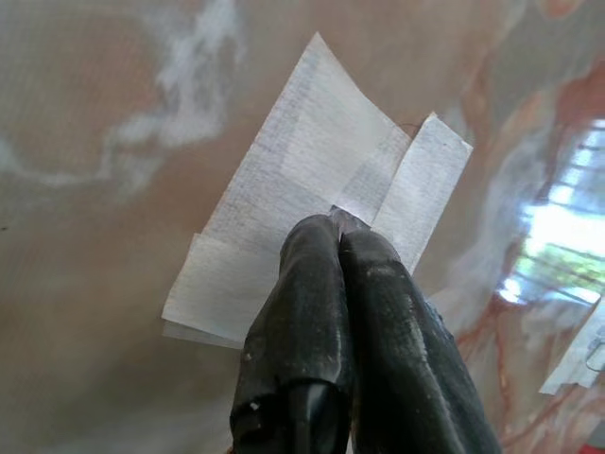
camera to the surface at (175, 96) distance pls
8.6 centimetres.
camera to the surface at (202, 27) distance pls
8.3 centimetres.
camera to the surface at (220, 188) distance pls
9.9 centimetres.
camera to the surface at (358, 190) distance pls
12.2 centimetres.
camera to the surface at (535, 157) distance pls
16.5 centimetres.
